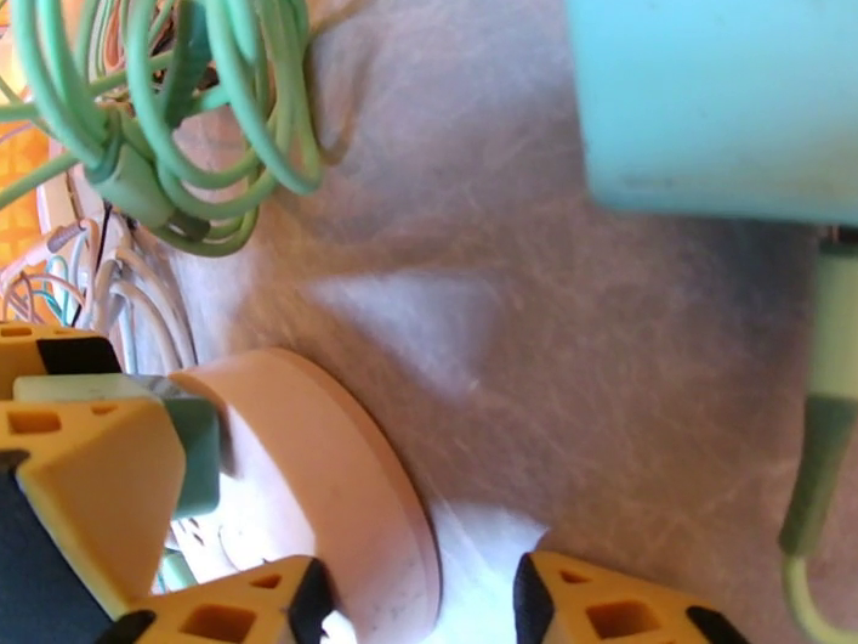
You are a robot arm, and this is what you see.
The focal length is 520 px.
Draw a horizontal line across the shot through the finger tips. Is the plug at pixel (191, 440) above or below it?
above

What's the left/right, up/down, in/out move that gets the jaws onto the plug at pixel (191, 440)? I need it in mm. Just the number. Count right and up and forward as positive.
(-47, +18, +12)

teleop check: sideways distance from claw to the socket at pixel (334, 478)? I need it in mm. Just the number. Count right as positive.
-18

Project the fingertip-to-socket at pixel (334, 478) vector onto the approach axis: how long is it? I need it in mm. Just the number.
12

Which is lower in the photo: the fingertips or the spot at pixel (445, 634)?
the spot at pixel (445, 634)

